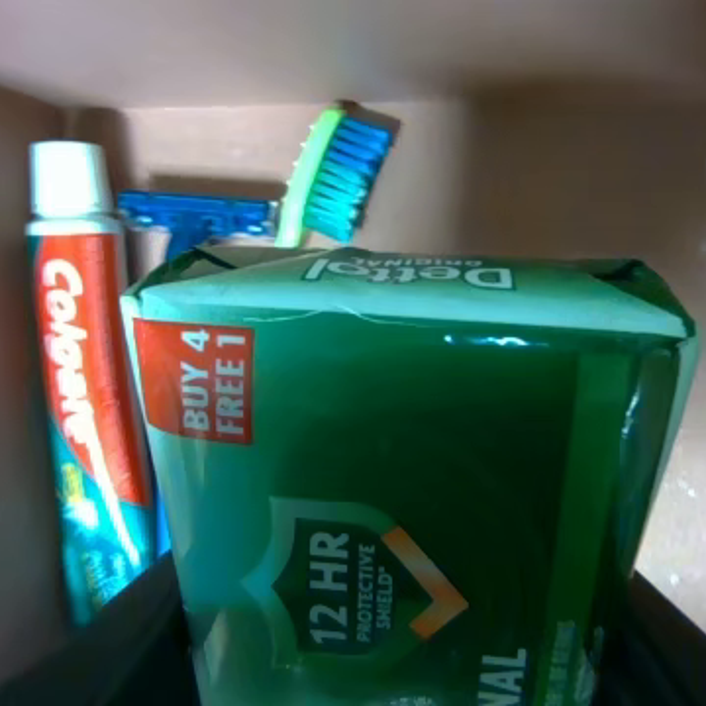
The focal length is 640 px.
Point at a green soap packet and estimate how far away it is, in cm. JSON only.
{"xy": [414, 408], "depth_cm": 5.8}
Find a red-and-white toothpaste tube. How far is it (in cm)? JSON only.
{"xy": [75, 234], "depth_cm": 15.6}
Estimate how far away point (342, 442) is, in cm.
5.9
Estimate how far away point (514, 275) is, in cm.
6.4
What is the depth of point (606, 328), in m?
0.06
